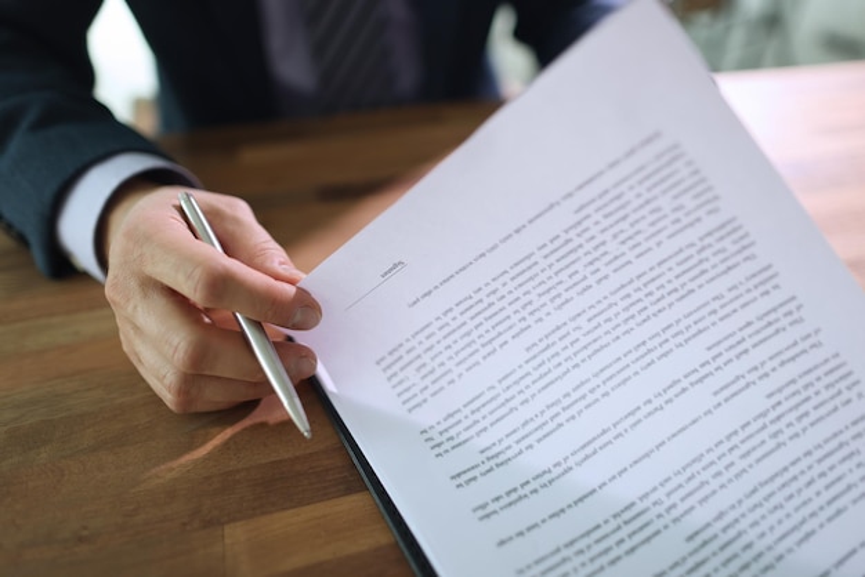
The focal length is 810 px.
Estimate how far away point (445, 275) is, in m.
0.391
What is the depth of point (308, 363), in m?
0.391
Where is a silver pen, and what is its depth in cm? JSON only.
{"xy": [253, 327], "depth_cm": 38.7}
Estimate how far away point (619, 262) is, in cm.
39.4
